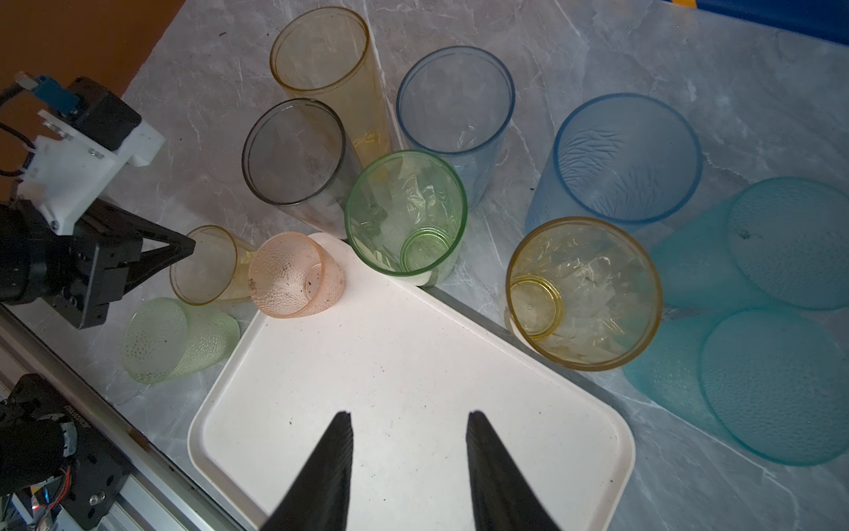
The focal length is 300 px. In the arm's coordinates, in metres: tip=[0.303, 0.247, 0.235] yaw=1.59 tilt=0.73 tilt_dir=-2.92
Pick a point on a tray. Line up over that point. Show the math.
Tray: pixel (414, 367)
Spot straight below the gripper: (448, 364)
Error right in the image ≈ -0.036 m
Error up in the image ≈ -0.003 m
Image right, in the arm's axes = (cos(yaw), sin(yaw)) = (cos(1.59), sin(1.59)) = (-0.019, 1.000)
Image up, in the arm's axes = (-sin(yaw), cos(yaw)) = (-1.000, -0.019)
Move = error right × image right + error up × image up = -0.036 × (-0.019, 1.000) + (-0.003) × (-1.000, -0.019) = (0.004, -0.036) m
Goal = tip + move = (0.303, 0.247) + (0.004, -0.036) = (0.307, 0.211) m
Length of the move = √(0.004² + (-0.036)²) = 0.036 m
Lined up to begin with (within 0.02 m)? 0.036 ≥ 0.02, so no
